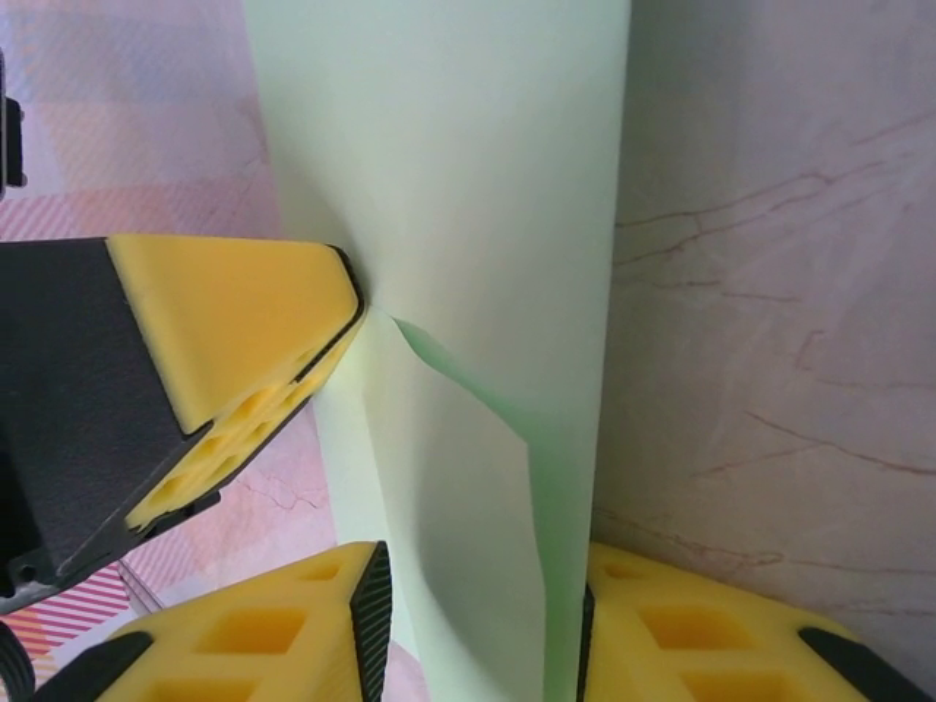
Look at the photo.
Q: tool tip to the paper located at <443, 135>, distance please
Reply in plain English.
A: Measured at the fingertips, my distance to the paper located at <443, 135> is 0.068 m.
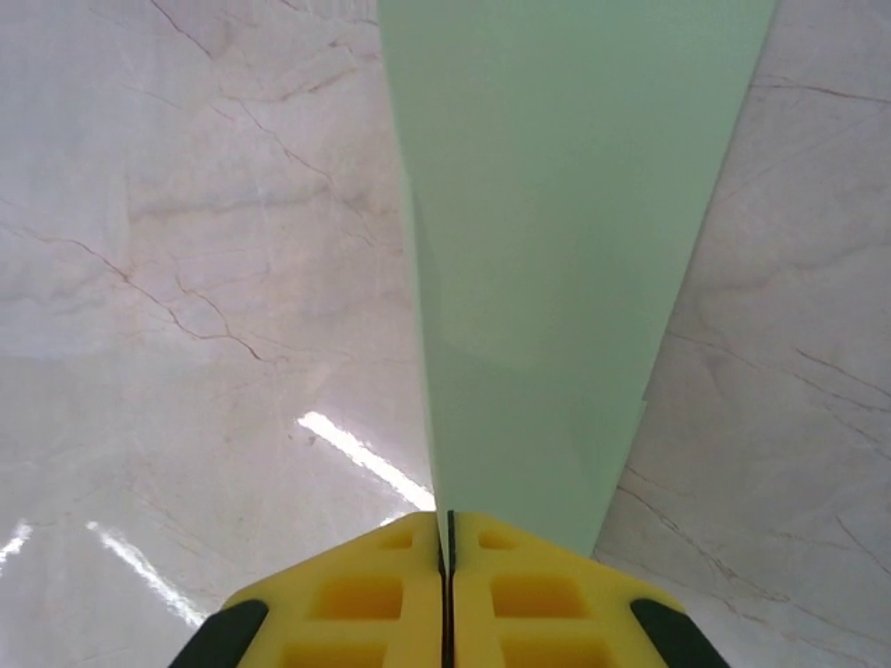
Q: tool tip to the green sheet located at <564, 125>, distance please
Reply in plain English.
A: Measured at the fingertips, my distance to the green sheet located at <564, 125> is 0.088 m.
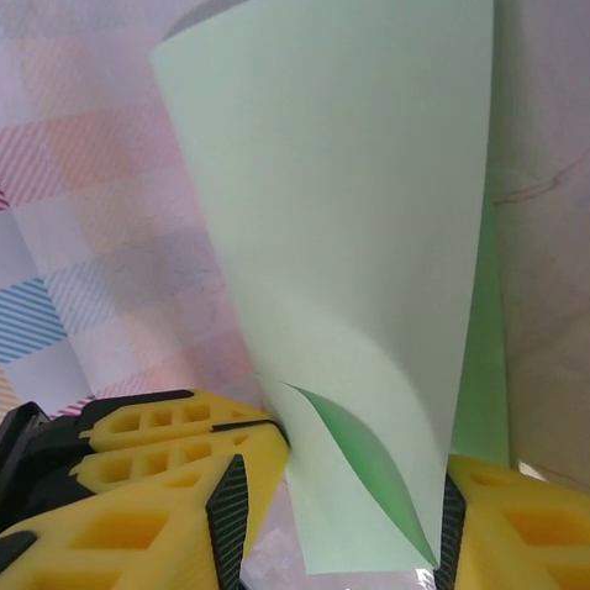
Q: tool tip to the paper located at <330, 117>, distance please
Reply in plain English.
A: Measured at the fingertips, my distance to the paper located at <330, 117> is 0.069 m.
